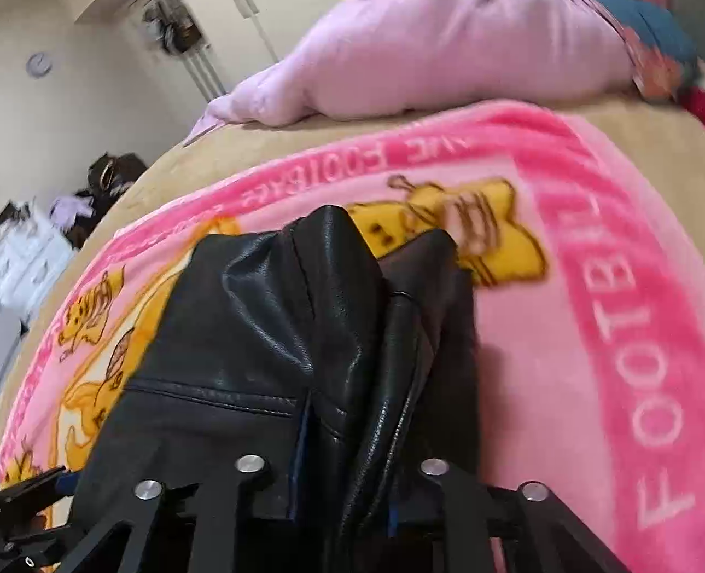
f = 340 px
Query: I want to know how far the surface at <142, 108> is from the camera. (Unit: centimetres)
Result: 242.2 centimetres
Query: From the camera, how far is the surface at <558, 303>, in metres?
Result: 0.206 metres
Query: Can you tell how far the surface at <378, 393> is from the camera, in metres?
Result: 0.101 metres
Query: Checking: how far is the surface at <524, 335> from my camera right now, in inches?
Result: 7.9 inches
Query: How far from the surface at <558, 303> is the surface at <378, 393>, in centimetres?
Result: 17.5 centimetres
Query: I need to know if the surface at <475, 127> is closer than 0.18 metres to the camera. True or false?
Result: false
